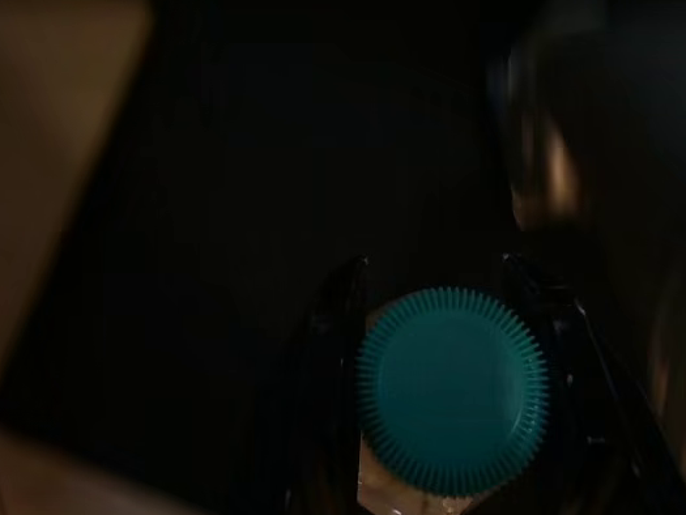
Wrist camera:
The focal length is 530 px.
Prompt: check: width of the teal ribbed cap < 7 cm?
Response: yes

